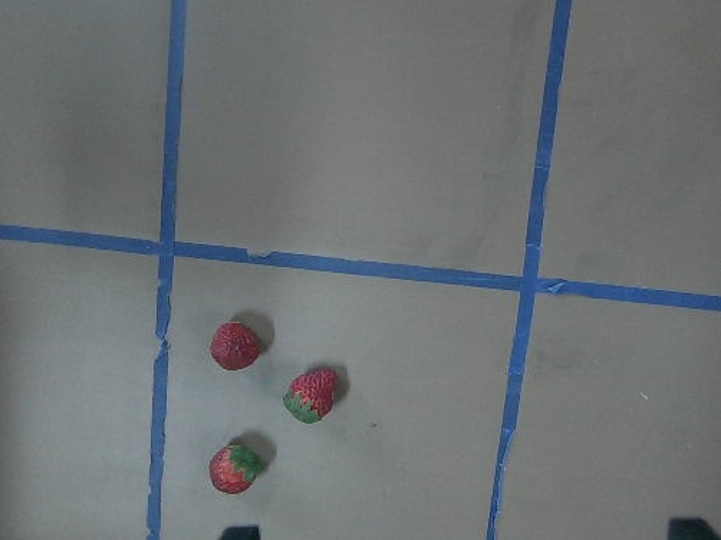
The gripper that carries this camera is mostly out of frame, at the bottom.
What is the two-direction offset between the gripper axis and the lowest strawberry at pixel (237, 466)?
left 129 mm / down 82 mm
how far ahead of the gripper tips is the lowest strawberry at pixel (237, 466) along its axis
272 mm
